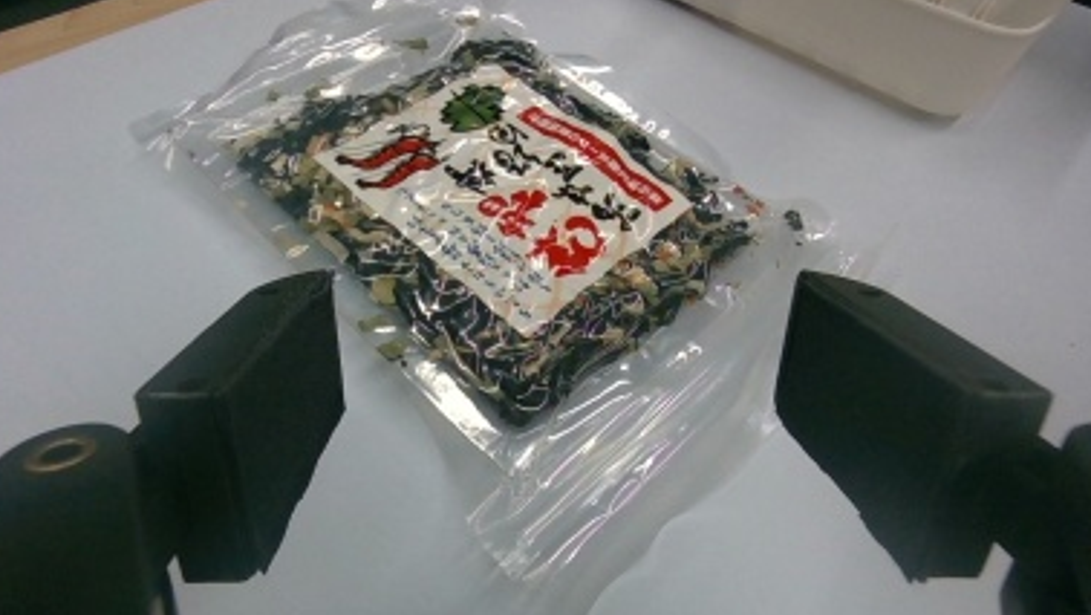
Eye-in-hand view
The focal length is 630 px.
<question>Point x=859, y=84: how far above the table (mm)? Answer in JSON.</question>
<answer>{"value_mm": 0}</answer>
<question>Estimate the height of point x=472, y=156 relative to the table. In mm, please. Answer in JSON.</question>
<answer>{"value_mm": 16}</answer>
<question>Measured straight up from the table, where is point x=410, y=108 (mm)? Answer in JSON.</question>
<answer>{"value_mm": 16}</answer>
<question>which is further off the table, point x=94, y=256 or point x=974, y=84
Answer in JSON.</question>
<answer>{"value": "point x=974, y=84"}</answer>
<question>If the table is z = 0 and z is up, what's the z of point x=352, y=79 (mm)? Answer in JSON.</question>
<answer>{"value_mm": 15}</answer>
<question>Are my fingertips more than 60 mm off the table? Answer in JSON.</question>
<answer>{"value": true}</answer>
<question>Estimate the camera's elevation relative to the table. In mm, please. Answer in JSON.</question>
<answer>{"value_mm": 179}</answer>
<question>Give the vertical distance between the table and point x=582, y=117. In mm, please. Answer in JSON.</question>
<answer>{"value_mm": 17}</answer>
